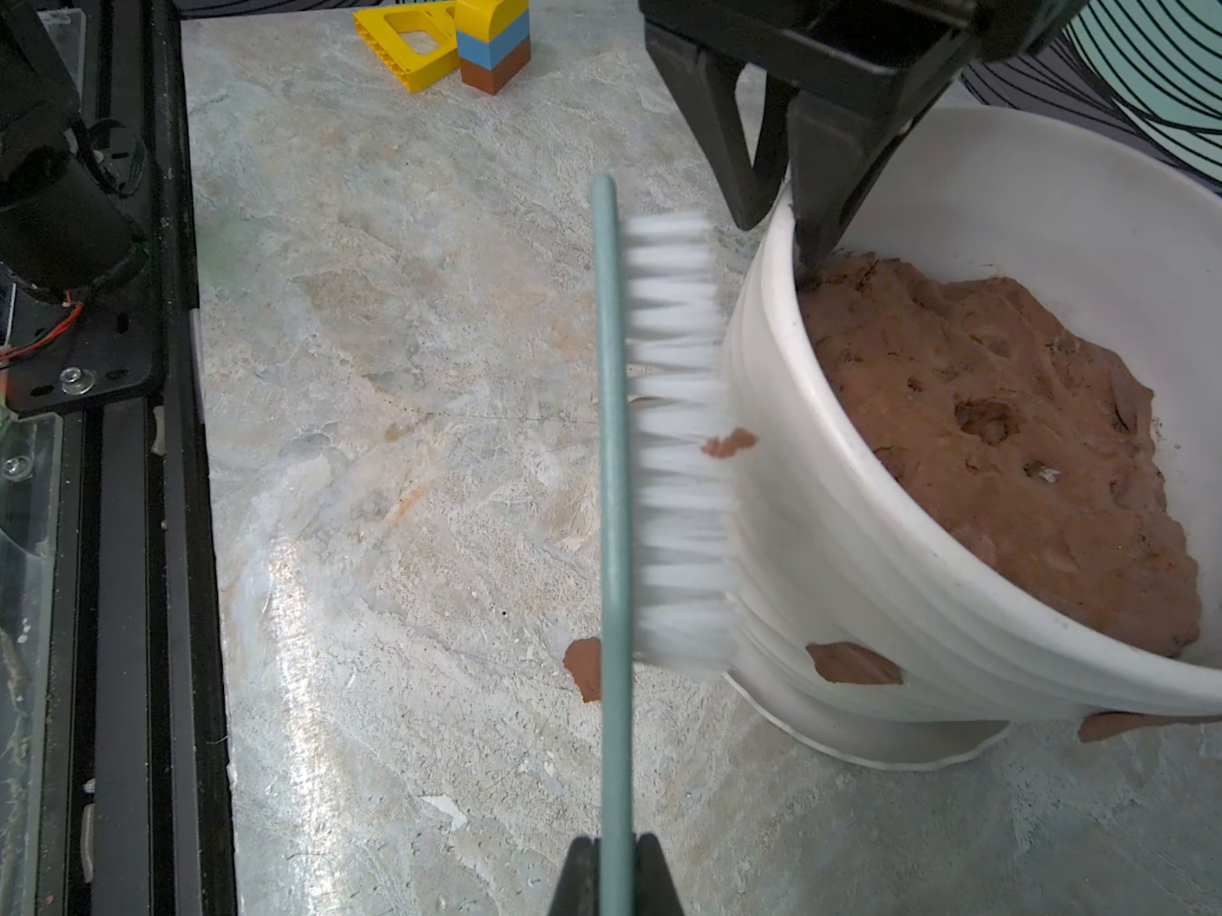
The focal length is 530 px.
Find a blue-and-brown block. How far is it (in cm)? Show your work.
Position in the image: (481, 32)
Edges: (458, 46), (529, 44)
Span in the image = sqrt((529 - 458)**2 + (46 - 44)**2) = 71 px
Real span ~ 5.7 cm
Distance from the camera = focal length * real span / span in the image = 530 * 5.7 / 71 = 42.5 cm
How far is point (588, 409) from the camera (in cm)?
31.5
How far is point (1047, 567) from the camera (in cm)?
16.1
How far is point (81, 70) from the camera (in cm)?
38.5
